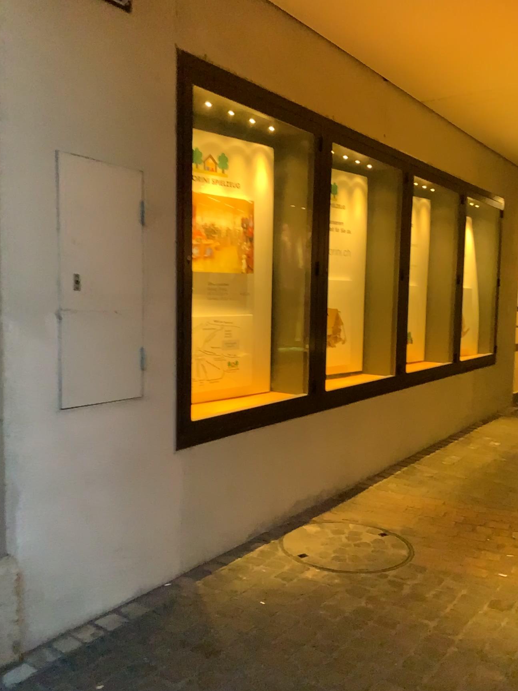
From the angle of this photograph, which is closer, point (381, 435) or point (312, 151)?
point (312, 151)

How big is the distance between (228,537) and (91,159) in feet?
6.09

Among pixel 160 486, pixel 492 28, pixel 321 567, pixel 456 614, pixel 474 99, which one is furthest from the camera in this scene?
pixel 474 99

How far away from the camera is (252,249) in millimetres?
3592

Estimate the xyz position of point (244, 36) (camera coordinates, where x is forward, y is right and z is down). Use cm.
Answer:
(294, -7, -143)

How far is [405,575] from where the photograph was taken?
9.12 feet

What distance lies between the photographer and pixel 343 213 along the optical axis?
4509mm

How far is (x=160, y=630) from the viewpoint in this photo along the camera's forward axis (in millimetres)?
2297

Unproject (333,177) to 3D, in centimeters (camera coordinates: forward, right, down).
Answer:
(443, 52, -117)

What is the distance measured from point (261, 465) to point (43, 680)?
5.04 feet

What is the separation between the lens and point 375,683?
201cm

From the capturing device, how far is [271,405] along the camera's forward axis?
3.35m

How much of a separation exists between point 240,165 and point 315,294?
816 millimetres

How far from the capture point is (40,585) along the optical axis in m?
2.21

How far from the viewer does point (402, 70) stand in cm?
386

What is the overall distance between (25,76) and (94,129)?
0.30 metres

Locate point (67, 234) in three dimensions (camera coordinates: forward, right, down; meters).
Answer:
(2.20, -0.67, -0.38)

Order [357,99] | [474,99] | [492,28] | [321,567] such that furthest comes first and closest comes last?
1. [474,99]
2. [357,99]
3. [492,28]
4. [321,567]

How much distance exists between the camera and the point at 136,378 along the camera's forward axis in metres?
2.53

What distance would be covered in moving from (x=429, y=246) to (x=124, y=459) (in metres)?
3.33

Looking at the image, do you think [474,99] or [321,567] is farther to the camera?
[474,99]

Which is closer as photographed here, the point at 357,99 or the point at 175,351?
the point at 175,351

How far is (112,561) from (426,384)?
319 centimetres
